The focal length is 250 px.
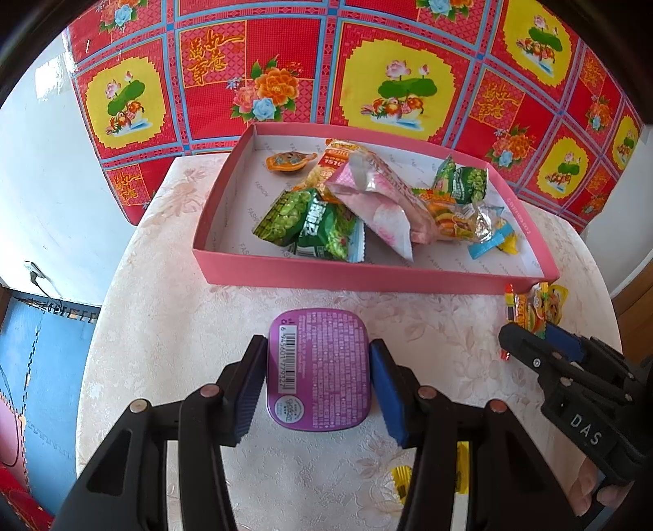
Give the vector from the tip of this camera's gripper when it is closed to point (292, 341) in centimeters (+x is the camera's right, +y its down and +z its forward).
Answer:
(-1.1, -0.6, -2.0)

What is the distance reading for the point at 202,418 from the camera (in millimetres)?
62

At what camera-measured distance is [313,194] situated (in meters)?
0.141

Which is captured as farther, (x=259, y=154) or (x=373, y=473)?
(x=259, y=154)

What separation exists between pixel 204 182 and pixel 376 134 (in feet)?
0.582

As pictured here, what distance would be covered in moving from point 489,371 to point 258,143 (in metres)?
0.283

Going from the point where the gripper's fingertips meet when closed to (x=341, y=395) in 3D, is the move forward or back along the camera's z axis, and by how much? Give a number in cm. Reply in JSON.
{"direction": "back", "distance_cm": 3.1}

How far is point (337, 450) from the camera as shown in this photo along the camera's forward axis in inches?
3.96

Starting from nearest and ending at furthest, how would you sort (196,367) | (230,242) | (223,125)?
(196,367) → (230,242) → (223,125)

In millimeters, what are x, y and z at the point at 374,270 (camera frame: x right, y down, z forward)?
(30, -4, 128)

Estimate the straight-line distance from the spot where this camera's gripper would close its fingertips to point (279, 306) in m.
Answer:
0.030

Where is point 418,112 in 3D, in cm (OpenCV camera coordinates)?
(10.6, -17.1, 20.0)

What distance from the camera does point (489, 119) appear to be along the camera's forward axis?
0.188 meters

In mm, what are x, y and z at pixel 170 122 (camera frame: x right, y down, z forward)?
(-157, -168, 197)

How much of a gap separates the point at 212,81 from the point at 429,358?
291 mm

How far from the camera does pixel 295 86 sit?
0.601 ft

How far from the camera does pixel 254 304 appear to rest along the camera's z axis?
0.140 m

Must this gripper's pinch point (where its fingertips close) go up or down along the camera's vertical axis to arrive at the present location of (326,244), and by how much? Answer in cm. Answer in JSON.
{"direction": "up", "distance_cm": 5.4}

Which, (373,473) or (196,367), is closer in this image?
(373,473)

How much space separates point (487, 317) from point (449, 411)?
11.8 cm

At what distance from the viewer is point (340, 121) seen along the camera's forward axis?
21.6 cm

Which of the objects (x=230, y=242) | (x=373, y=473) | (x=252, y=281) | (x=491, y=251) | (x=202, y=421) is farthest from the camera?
(x=491, y=251)

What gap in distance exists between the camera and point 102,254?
37.3cm

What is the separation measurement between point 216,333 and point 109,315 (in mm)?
81

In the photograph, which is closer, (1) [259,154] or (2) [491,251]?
(2) [491,251]

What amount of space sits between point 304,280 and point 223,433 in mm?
92

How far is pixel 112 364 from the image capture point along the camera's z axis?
0.345 ft
